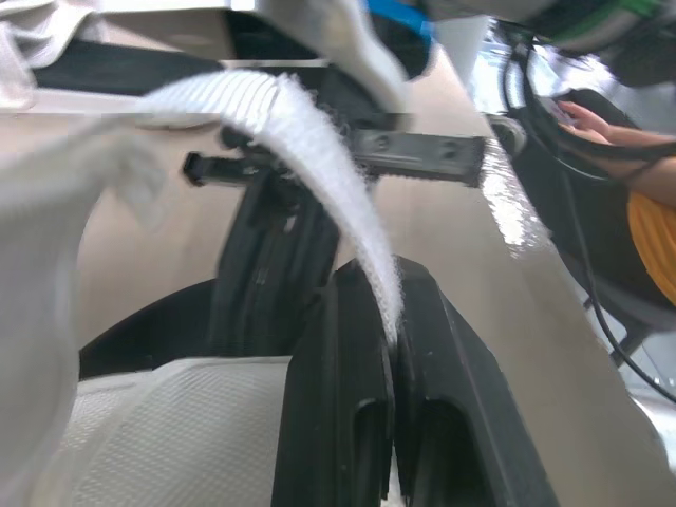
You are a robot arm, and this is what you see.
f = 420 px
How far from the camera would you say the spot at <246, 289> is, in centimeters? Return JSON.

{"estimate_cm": 12.2}

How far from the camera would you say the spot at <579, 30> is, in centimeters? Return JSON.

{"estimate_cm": 20.3}

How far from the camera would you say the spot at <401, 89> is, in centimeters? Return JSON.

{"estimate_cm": 13.5}

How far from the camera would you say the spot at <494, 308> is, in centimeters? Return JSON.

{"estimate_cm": 18.1}

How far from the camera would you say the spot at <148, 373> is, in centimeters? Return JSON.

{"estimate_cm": 9.9}

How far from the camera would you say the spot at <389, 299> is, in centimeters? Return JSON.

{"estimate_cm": 6.6}

